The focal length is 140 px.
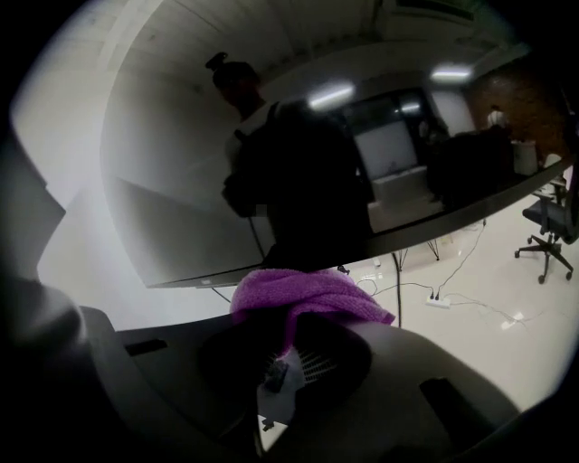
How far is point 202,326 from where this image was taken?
0.182ft

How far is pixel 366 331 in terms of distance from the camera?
5.8 centimetres

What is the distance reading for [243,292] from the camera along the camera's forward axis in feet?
0.317

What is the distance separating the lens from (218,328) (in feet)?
0.186

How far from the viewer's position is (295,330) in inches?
3.46

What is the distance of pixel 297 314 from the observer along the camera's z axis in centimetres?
8.9

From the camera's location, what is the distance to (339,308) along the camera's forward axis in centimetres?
8.9

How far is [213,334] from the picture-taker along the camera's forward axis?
5.2 cm

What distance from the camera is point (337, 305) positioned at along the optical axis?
3.55 inches
